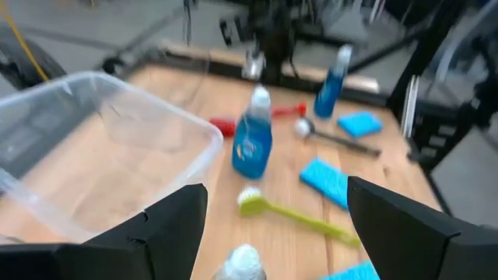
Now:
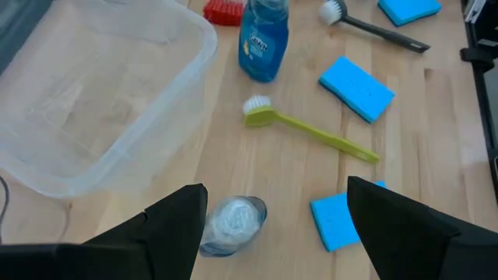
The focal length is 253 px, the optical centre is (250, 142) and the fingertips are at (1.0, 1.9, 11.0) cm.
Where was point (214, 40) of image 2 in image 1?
[219, 138]
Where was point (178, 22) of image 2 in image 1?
[188, 129]
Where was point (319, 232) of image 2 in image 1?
out of view
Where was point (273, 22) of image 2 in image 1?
[260, 130]
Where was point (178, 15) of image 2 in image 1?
[188, 122]
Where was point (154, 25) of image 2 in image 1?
[169, 132]
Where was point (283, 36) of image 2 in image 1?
[268, 141]
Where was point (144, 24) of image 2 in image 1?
[161, 132]
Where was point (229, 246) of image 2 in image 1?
out of view
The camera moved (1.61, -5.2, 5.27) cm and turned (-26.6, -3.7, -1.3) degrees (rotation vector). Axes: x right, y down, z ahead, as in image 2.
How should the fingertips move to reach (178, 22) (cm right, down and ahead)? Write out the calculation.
Same point in image 1: (188, 129)
Lens distortion: small
With the camera's turn undone = (188, 129) rotated by (26.6, 3.7, 1.3) degrees = (199, -2)
Shift in y = -2 - 22 = -24 px
Pixels from centre = -2 - 142 = -144 px
Depth = (focal length · move down - pixels from centre · move ahead) / shift = (253 · (-5.2) - (-144) · 5.27) / (-24) = (-1315.6 - (-758.88)) / (-24) = -556.72 / (-24) = 23.2 cm
Right of the camera ≈ -6.7 cm
Down from the camera ≈ -11.1 cm
Offset = (right, down, depth) - fingertips = (-6.7, -11.1, 23.2) - (1.0, 1.9, 11.0) = (-7.7, -13.0, 12.2) cm
Would closing now pinch that exact spot? no
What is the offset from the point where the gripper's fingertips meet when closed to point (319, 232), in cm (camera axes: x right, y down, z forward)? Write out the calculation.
Same point in image 1: out of view, so can't triangulate
Estimated depth ≈ 31.0 cm
Right of the camera = (x - centre x) · depth / focal length = (319 - 250) · 31.0 / 253 = 8.5 cm
Down from the camera = (y - centre y) · depth / focal length = (232 - 142) · 31.0 / 253 = 11.0 cm
Offset = (right, down, depth) - fingertips = (8.5, 11.0, 31.0) - (1.0, 1.9, 11.0) = (7.5, 9.1, 20.0) cm
Would closing now pinch that exact spot? no
